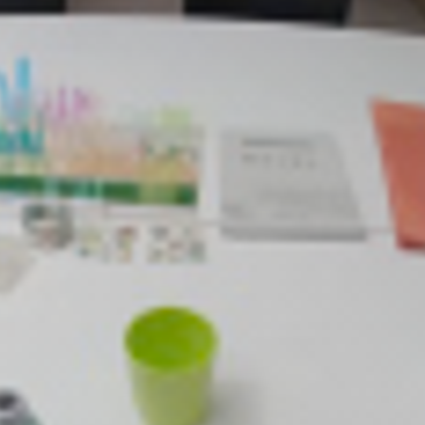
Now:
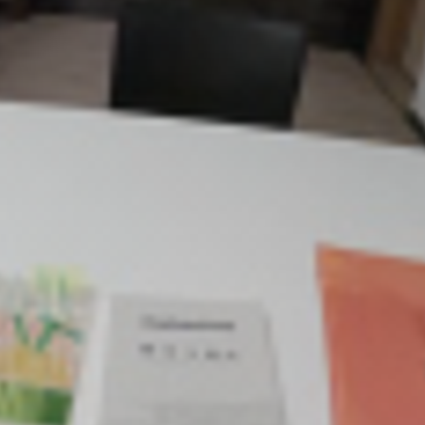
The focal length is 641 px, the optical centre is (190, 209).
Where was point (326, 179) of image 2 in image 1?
[374, 60]
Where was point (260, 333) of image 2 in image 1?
[331, 151]
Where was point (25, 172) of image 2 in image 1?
[131, 60]
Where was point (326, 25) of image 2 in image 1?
out of view
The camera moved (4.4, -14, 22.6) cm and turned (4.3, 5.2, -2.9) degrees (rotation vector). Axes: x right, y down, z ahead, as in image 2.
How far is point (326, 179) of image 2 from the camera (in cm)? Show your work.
Match in image 1: (374, 60)
Lens distortion: too large to triangulate
Estimated depth ≈ 104.5 cm
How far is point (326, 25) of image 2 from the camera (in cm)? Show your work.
Match in image 1: out of view, so can't triangulate
Estimated depth ≈ 474.4 cm
